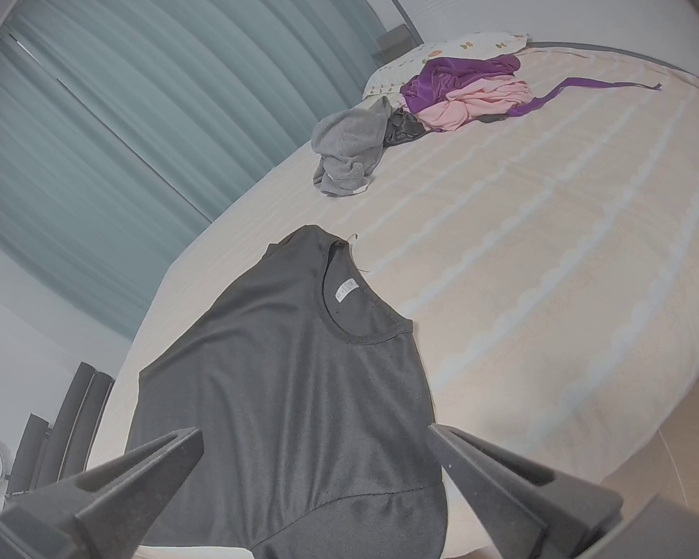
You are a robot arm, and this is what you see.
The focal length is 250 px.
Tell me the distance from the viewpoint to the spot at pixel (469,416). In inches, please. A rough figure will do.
6
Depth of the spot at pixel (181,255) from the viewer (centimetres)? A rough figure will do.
128
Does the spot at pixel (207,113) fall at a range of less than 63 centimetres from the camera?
Nope
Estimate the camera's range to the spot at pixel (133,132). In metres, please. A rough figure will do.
1.07
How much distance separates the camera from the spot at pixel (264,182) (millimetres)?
1107
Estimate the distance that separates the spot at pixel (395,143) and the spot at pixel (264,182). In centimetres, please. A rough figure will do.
78
